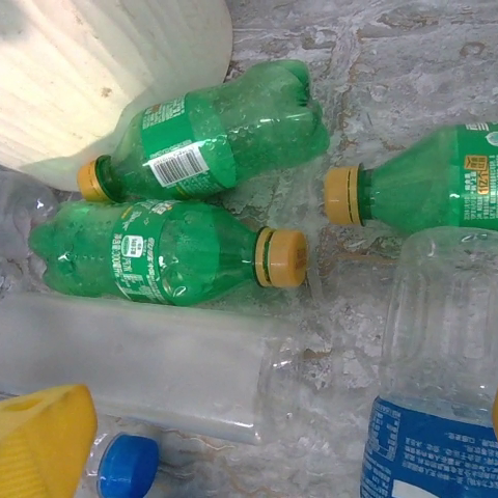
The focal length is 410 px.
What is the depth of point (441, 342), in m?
0.15
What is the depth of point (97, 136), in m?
0.25
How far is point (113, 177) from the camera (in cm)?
25.4
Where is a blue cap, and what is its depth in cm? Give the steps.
Location: (129, 464)
Endpoints: (100, 464), (156, 471)
Span in the image = √((156 - 100)² + (471 - 464)²) = 56 px
True span ≈ 3.0 cm
Distance = focal length · true span / span in the image = 410 · 3.0 / 56 = 22.0 cm
